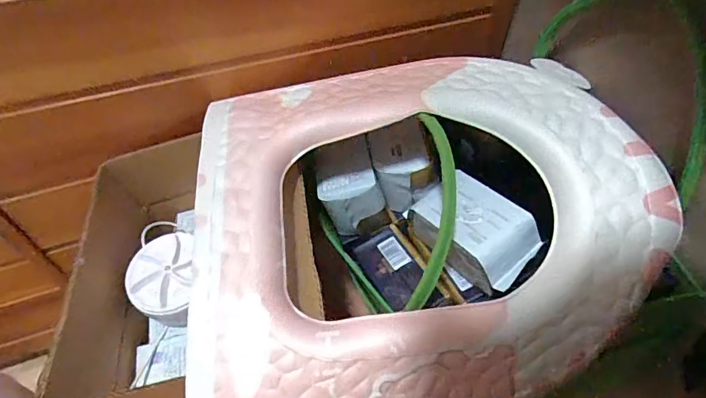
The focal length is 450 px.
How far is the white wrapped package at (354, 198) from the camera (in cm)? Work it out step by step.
Edges: (332, 177), (355, 233)
True span ≈ 6.5 cm
Span in pixels = √((355 - 332)² + (233 - 177)²) = 61 px
Depth = focal length · true span / span in pixels = 450 · 6.5 / 61 = 48.0 cm
